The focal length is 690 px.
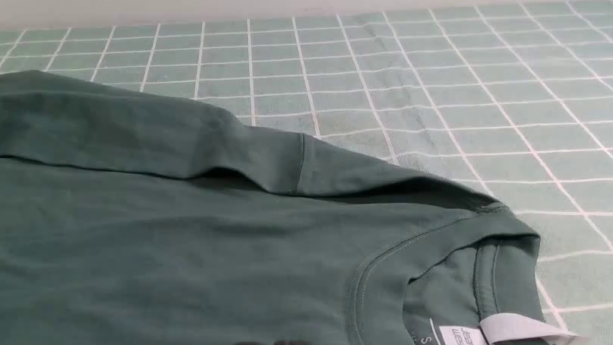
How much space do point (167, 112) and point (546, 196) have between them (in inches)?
10.41

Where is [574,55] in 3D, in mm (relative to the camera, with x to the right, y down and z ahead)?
(242, -105, 659)

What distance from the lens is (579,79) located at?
2.010ft

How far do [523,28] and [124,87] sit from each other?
402 millimetres

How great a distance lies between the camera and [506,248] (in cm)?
39.7

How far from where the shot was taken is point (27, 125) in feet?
1.62

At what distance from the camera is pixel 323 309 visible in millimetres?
350

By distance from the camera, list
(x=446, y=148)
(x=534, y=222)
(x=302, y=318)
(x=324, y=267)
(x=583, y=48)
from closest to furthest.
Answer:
1. (x=302, y=318)
2. (x=324, y=267)
3. (x=534, y=222)
4. (x=446, y=148)
5. (x=583, y=48)

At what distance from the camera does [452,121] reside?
21.35 inches

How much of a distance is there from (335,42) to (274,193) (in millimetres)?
288

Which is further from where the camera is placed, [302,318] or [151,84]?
[151,84]

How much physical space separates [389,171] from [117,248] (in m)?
0.18

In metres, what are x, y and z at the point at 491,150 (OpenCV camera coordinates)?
(0.130, -0.015, 0.502)

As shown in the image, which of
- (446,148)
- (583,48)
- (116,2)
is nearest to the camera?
(446,148)

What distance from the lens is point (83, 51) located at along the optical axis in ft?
2.23

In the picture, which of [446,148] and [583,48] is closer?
[446,148]

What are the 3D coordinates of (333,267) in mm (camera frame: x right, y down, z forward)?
(15, 53, 380)

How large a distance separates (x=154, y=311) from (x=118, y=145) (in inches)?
6.76

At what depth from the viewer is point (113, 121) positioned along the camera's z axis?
1.612 feet

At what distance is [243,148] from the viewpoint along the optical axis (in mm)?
474

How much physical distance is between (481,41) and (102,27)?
393mm

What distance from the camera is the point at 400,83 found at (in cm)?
60.6

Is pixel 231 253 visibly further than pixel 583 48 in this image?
No
